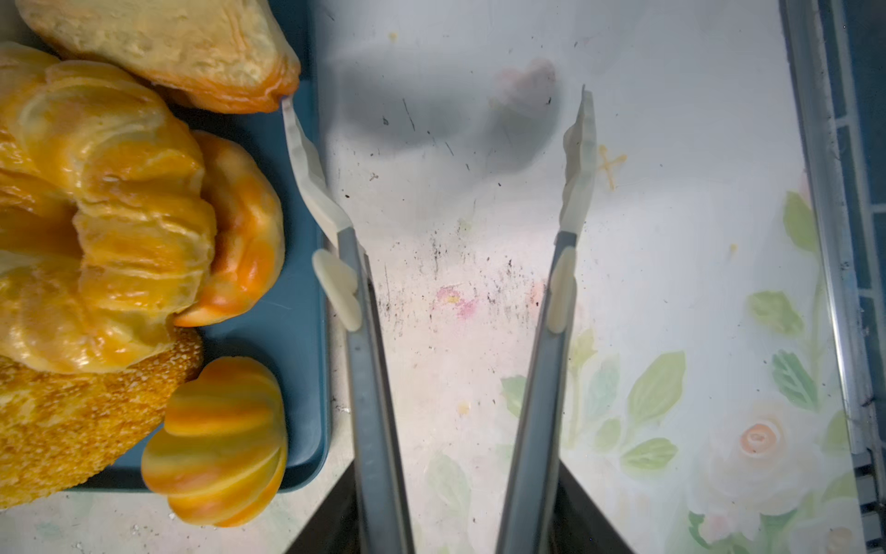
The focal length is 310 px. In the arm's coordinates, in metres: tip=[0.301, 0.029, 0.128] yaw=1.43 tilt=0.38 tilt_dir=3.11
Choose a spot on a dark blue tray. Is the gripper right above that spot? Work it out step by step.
Dark blue tray: at (278, 333)
Where the gripper would land: (454, 354)
Offset right in the image: about -0.116 m
Offset up in the image: about 0.014 m
Image right, in the arm's axes = (cos(yaw), sin(yaw)) = (cos(1.43), sin(1.43)) = (0.140, 0.990)
Image up, in the arm's axes = (-sin(yaw), cos(yaw)) = (-0.990, 0.140)
Move = offset right * image right + offset up * image up = -0.116 * (0.140, 0.990) + 0.014 * (-0.990, 0.140) = (-0.030, -0.113) m
Target = tip + move = (0.301, 0.029) + (-0.030, -0.113) = (0.271, -0.084) m
Length of the move = sqrt((-0.030)^2 + (-0.113)^2) = 0.117 m
Lined up (within 0.02 m)? 0.117 >= 0.02, so no
